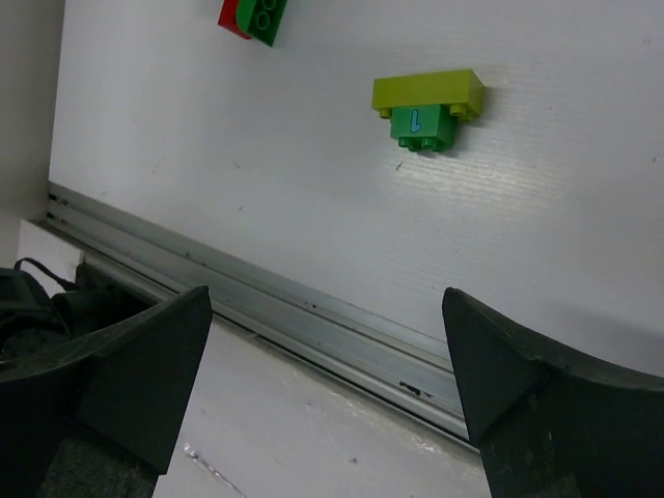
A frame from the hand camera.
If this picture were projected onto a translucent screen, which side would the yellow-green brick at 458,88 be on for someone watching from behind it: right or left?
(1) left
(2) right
1
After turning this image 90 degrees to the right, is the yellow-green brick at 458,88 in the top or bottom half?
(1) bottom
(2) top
1
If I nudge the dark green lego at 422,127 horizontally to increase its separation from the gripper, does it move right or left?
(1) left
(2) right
2
